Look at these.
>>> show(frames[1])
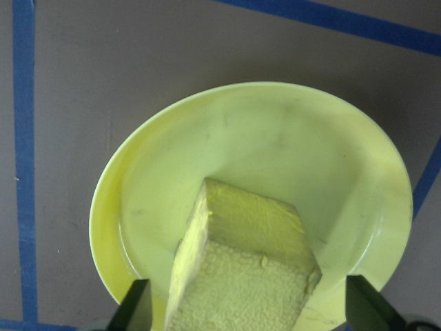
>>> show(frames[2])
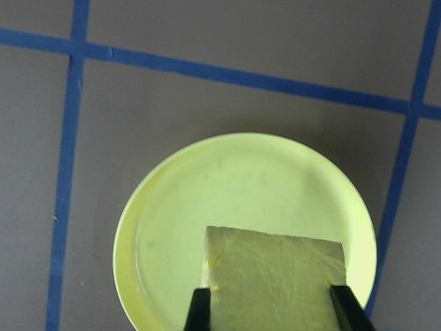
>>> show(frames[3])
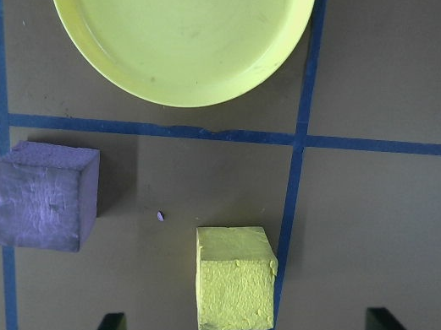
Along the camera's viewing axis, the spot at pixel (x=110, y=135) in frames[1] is 0.176m out.
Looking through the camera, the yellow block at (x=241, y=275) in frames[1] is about 0.138m away.
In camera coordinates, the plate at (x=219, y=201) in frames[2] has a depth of 0.297m.
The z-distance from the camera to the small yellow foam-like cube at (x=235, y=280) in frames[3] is 0.290m.
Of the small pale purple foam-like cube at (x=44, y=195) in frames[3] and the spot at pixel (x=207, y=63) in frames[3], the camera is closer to the small pale purple foam-like cube at (x=44, y=195) in frames[3].
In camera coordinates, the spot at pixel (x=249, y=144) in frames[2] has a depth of 0.286m.
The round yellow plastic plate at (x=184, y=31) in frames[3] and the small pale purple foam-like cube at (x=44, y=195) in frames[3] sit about 0.156m from each other.
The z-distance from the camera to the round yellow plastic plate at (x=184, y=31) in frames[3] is 0.296m.
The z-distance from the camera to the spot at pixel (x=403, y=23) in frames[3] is 0.316m.
